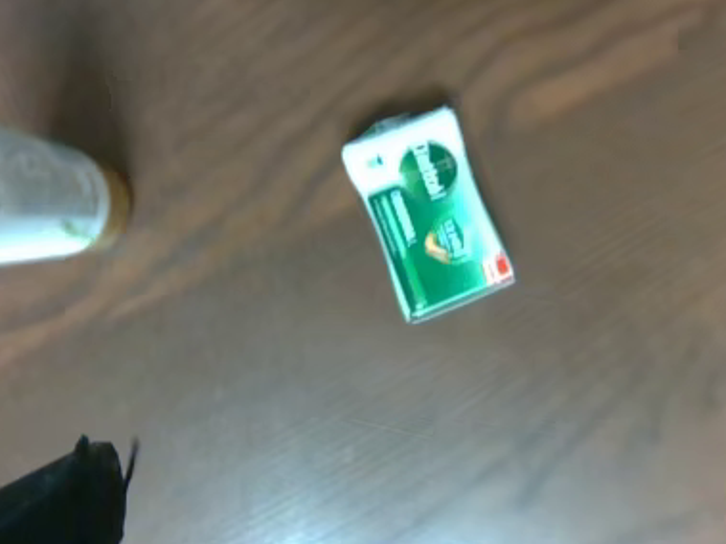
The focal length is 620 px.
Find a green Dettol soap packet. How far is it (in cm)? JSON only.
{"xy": [405, 159], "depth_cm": 28.3}
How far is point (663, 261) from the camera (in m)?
0.323
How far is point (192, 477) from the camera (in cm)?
31.3
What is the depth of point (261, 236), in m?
0.310
